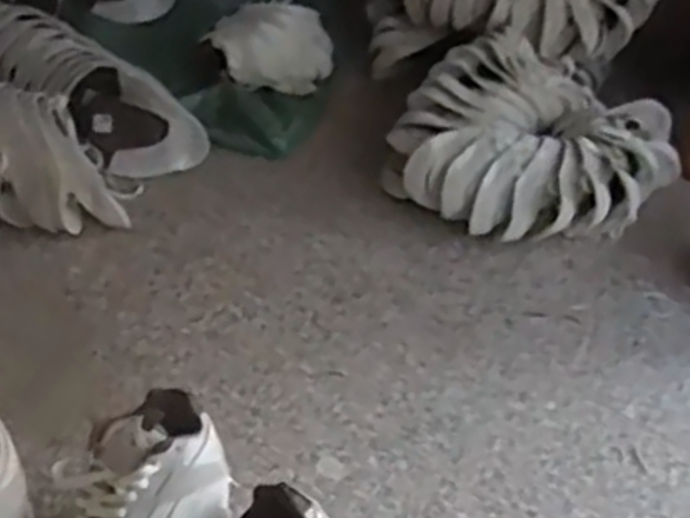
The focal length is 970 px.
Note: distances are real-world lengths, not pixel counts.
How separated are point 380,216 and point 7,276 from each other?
57.3 centimetres

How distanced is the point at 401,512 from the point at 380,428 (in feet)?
0.401

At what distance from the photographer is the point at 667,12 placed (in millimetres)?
2167

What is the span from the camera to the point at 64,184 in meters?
1.289

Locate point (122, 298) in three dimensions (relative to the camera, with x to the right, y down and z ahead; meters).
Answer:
(-0.289, 0.051, 1.249)

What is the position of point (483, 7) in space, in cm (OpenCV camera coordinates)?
(25.1, -45.8, 181.7)

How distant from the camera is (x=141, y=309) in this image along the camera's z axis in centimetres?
123.8

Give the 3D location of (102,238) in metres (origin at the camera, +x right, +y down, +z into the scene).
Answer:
(-0.337, -0.029, 1.333)

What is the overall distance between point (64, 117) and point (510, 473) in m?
0.789

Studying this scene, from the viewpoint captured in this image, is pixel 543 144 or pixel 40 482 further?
pixel 543 144

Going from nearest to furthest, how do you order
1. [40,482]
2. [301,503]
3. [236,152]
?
[301,503] → [40,482] → [236,152]

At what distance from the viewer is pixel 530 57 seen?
170.8cm

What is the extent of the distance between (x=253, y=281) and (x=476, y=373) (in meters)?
0.325

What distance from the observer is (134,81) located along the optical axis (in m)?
1.437

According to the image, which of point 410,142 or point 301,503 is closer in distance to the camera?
point 301,503

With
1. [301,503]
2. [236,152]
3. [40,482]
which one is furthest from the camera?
[236,152]

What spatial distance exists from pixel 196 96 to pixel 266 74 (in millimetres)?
157

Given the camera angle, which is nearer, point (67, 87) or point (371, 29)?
point (67, 87)

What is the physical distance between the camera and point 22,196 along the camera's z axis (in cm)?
129.2

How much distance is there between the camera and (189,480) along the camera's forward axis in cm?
85.6

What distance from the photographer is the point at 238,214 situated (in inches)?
57.40

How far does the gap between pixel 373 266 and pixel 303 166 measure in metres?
0.254

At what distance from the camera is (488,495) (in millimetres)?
1128
